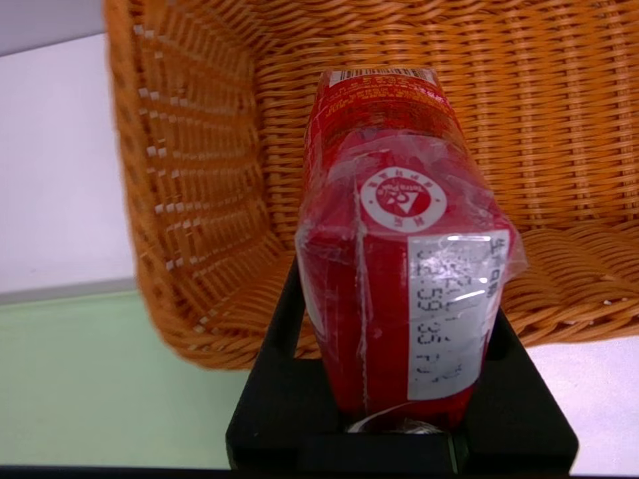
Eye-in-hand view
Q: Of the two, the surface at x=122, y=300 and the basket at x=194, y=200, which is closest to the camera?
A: the basket at x=194, y=200
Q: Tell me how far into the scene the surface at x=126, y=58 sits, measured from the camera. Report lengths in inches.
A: 7.4 in
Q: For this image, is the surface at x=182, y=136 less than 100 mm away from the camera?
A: nope
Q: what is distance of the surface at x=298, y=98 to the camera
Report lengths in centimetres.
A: 25.5 cm
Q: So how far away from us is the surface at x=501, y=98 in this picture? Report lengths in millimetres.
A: 232 mm
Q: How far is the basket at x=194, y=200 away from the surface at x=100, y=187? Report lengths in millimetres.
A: 118 mm
